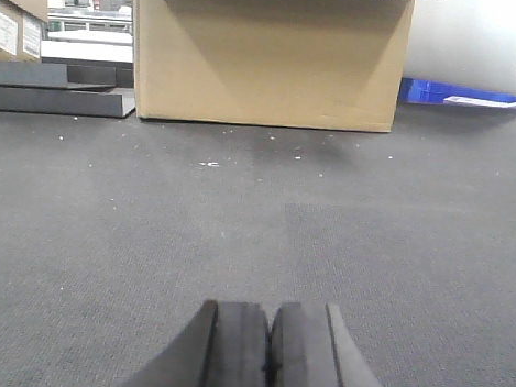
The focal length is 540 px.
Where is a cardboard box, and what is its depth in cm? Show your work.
Position in the image: (258, 54)
Edge pixels: (135, 57), (404, 57)
Size in pixels = 404 - 135 = 269 px
Physical size ≈ 44.9 cm
Depth = focal length · physical size / size in pixels = 540 · 44.9 / 269 = 90.1 cm
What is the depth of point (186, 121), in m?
0.94
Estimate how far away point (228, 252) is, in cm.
48.1
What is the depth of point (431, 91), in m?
1.58
